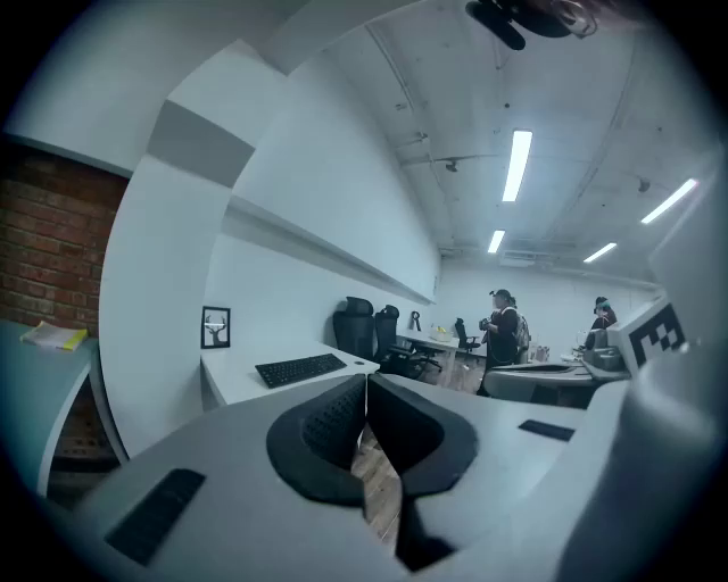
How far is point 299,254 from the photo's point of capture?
113.5 cm

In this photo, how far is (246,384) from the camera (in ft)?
1.555

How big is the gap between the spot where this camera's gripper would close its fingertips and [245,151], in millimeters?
832

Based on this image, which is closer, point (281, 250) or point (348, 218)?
point (281, 250)

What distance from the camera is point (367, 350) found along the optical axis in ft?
5.409

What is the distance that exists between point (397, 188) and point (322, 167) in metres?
1.340

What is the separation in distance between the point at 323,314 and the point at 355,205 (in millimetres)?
945

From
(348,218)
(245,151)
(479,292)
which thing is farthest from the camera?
(479,292)

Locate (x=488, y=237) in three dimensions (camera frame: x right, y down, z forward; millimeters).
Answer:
(3055, -1306, 3643)

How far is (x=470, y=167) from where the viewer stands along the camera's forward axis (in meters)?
1.933

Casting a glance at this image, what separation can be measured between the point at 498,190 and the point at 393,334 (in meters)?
2.891

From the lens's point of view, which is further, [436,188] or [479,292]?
[479,292]

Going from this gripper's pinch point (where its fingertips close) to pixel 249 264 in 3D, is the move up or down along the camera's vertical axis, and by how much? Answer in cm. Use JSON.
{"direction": "up", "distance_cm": 19.4}

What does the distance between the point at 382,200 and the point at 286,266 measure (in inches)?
49.64

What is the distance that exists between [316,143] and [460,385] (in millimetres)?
3897

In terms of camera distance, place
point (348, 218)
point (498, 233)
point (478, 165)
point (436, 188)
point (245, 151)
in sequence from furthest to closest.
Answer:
point (498, 233) > point (436, 188) > point (478, 165) > point (348, 218) > point (245, 151)

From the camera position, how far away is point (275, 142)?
69.0 cm

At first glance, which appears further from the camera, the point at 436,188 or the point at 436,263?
the point at 436,263

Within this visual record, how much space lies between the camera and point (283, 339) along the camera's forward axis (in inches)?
42.16

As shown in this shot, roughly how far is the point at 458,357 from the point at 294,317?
491.4 centimetres

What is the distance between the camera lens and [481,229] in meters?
3.411

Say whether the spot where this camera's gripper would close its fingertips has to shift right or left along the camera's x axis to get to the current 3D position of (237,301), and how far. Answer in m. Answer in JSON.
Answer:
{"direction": "left", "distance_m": 0.701}

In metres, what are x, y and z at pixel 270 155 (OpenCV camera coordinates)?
(-0.494, -0.698, 0.687)

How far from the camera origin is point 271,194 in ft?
2.458

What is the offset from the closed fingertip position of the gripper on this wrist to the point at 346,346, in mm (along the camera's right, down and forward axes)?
(-173, 438, 1325)

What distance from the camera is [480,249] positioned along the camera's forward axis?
4.266 m

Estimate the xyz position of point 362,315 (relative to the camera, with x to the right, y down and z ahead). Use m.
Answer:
(-0.031, 0.250, 1.628)
